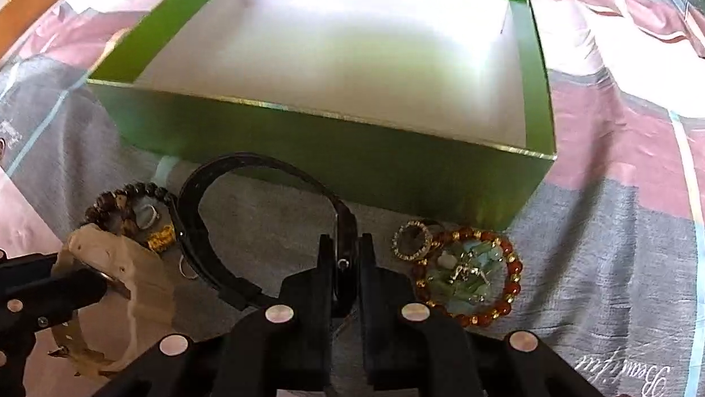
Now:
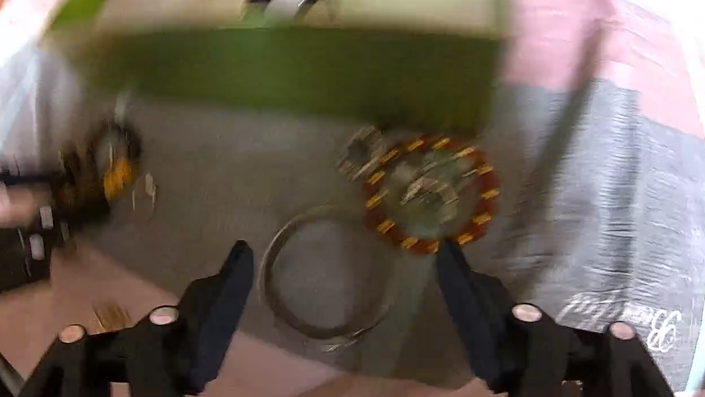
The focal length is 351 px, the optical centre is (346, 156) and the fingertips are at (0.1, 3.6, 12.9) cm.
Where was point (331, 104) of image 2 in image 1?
[378, 193]
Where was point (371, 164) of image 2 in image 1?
[416, 251]
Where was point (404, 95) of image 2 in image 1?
[446, 192]
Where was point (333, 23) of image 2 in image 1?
[385, 121]
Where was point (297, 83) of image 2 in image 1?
[347, 171]
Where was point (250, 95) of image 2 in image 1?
[302, 177]
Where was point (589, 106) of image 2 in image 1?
[598, 204]
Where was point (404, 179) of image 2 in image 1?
[446, 266]
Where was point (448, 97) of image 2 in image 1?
[486, 197]
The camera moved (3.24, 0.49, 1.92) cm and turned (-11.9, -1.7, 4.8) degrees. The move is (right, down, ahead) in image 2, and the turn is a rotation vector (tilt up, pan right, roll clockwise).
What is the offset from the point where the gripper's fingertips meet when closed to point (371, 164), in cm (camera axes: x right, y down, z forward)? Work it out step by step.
Match in image 1: (416, 251)
Lens distortion: small
Corrected for the turn = (416, 251) rotated by (11.9, 1.7, -4.8) degrees = (429, 170)
Disparity in x = 429 - 371 = 58 px
Pixels from centre = 429 - 346 = 83 px
Depth = (focal length * move right - pixels from centre * move ahead) / disparity = (351 * 3.24 - 83 * 1.92) / 58 = (1137.24 - 159.36) / 58 = 977.88 / 58 = 16.9 cm
Right of the camera = (x - centre x) * depth / focal length = (371 - 346) * 16.9 / 351 = 1.2 cm
Down from the camera = (y - centre y) * depth / focal length = (164 - 156) * 16.9 / 351 = 0.4 cm
Offset = (right, down, depth) - fingertips = (1.2, 0.4, 16.9) - (0.1, 3.6, 12.9) = (1.1, -3.2, 4.0) cm
Is that point where the fingertips would close? no
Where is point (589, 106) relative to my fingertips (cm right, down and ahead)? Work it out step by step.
Match in image 1: (598, 204)
Lens distortion: too large to triangulate
Depth by eye ~ 15.1 cm
Right of the camera ~ 12.8 cm
Down from the camera ~ -2.7 cm
Offset = (right, down, depth) - fingertips = (12.8, -2.7, 15.1) - (0.1, 3.6, 12.9) = (12.7, -6.3, 2.2) cm
Is that point where the fingertips would close? no
